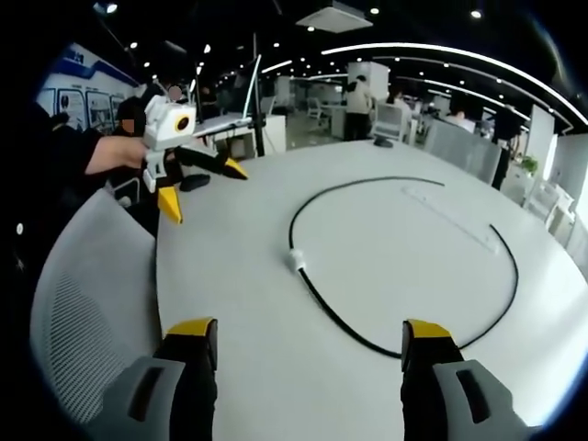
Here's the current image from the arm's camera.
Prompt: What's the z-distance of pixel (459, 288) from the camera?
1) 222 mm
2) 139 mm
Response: 1) 222 mm

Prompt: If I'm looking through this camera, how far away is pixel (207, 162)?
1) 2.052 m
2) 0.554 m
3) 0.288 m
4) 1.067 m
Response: 3) 0.288 m

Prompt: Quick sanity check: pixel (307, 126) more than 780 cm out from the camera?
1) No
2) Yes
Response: 1) No

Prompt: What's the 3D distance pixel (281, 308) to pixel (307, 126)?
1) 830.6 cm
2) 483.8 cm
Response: 2) 483.8 cm

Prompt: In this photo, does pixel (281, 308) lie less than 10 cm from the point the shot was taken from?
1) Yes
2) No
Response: 2) No

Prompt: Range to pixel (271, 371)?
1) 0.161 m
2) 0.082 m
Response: 1) 0.161 m

